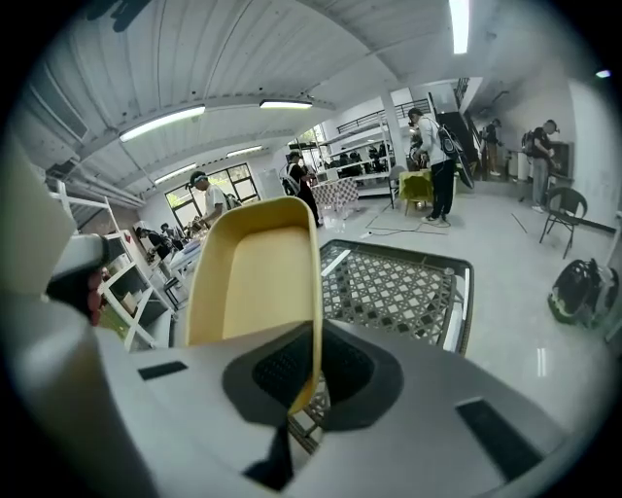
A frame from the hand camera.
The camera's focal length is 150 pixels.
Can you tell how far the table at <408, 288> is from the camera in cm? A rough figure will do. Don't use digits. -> Thirty-nine centimetres
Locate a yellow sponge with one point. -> Not visible
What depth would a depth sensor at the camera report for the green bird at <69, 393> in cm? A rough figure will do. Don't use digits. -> Green bird not visible
